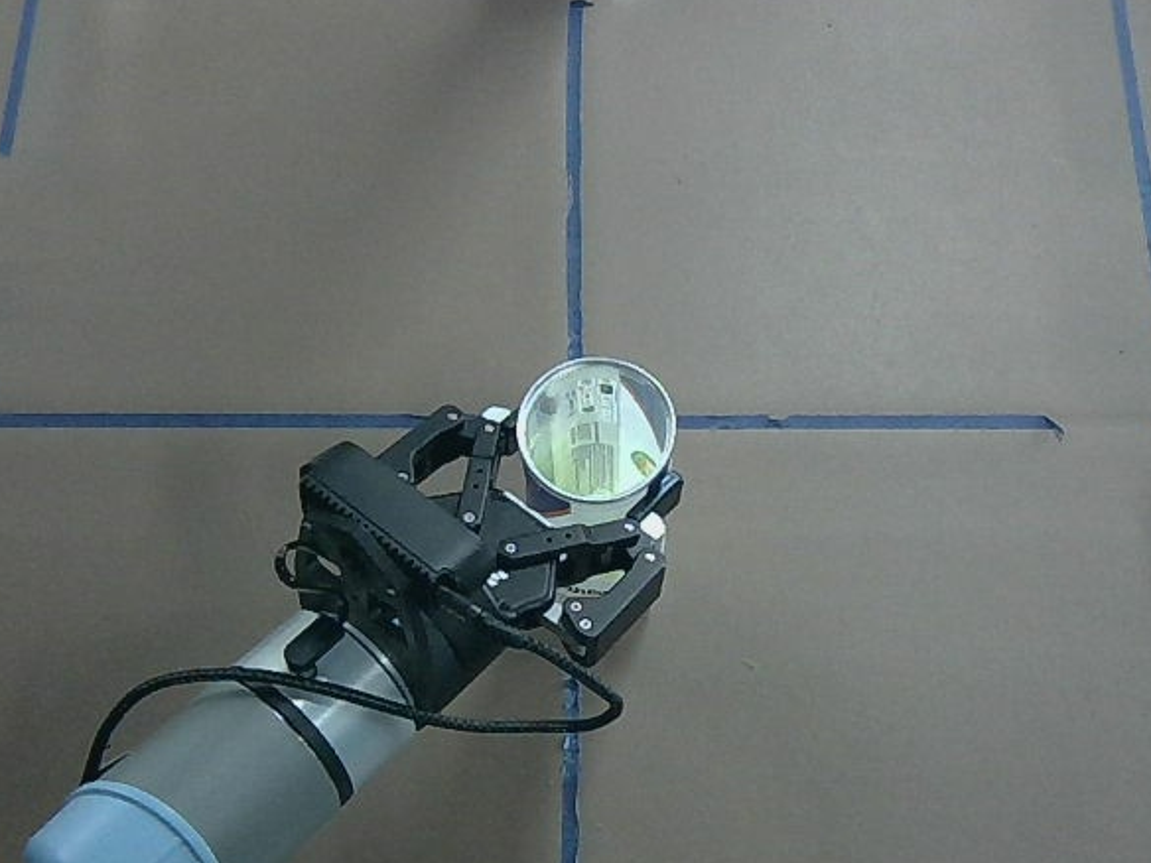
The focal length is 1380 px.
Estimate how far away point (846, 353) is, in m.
0.92
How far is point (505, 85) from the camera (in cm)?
99.2
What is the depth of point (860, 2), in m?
1.02
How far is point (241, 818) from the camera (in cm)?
53.5
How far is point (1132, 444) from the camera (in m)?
0.89
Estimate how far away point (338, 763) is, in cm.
56.0
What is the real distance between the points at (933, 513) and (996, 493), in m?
0.05
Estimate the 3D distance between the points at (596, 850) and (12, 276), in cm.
55.2
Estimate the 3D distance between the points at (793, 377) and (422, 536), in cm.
44.0
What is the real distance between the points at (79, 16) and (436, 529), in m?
0.68
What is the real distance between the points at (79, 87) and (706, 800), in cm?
66.9
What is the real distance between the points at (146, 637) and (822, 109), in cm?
59.2
